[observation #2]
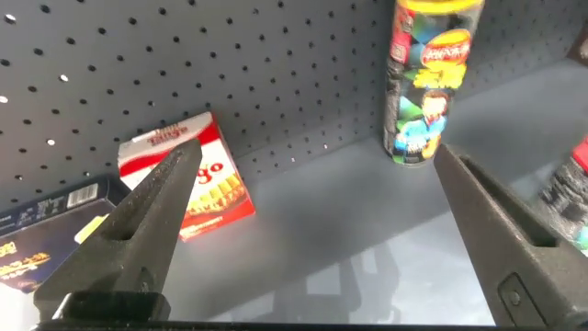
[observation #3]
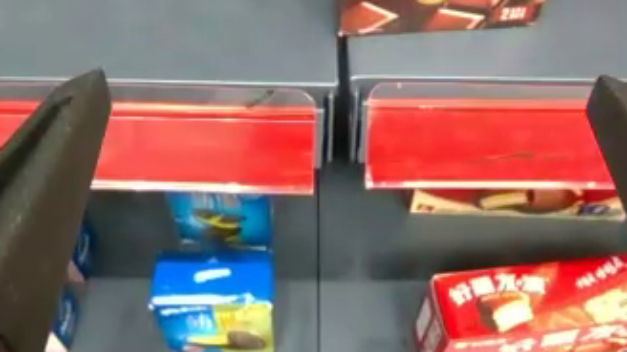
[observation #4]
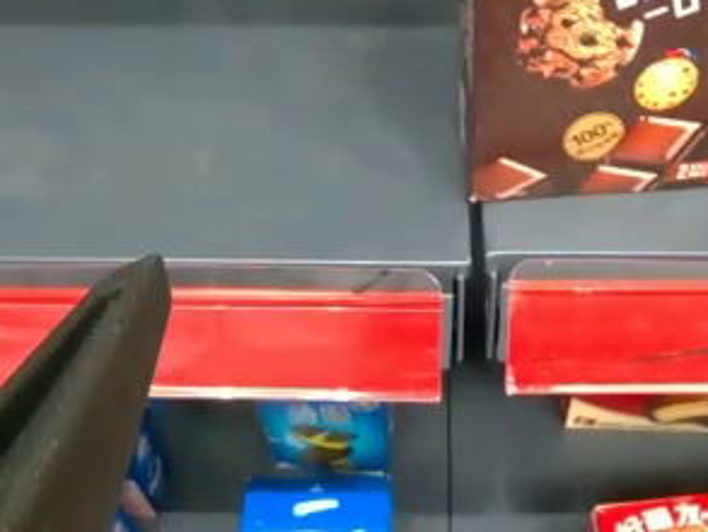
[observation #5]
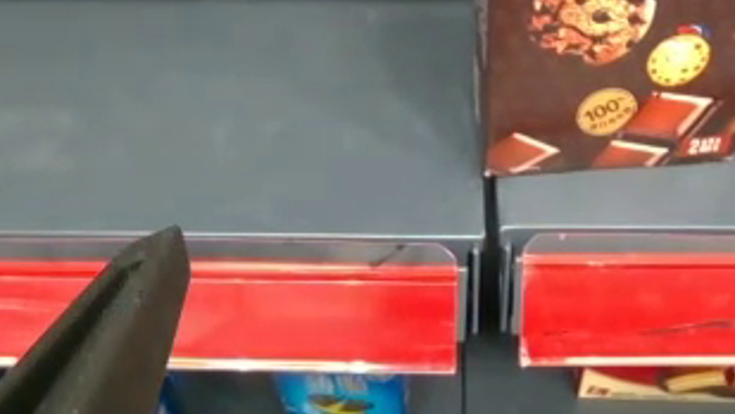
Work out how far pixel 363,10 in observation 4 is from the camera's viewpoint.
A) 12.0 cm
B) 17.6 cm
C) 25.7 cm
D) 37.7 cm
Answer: D)
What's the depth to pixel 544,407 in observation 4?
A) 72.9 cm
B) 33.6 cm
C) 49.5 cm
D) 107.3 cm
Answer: A)
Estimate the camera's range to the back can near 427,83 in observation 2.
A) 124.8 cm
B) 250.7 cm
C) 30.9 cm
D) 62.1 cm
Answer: C)
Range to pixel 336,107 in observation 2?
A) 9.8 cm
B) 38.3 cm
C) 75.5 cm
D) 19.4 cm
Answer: B)
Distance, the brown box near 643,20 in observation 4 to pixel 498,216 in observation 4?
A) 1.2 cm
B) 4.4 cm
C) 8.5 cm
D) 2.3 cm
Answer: C)
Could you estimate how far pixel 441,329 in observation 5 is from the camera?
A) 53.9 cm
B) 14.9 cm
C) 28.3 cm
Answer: C)
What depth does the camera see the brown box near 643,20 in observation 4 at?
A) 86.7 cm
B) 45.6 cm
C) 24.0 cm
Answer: C)
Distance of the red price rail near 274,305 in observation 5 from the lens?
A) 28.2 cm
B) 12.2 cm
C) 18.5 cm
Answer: A)
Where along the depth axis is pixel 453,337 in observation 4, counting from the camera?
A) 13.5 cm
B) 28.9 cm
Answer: B)
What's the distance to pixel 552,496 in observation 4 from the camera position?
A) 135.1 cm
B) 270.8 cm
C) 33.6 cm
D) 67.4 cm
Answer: D)
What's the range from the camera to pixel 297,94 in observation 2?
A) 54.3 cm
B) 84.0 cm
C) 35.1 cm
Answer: C)
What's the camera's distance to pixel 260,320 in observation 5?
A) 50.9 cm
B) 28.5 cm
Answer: B)
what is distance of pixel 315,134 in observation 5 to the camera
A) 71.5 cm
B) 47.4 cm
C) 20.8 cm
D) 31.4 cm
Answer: D)
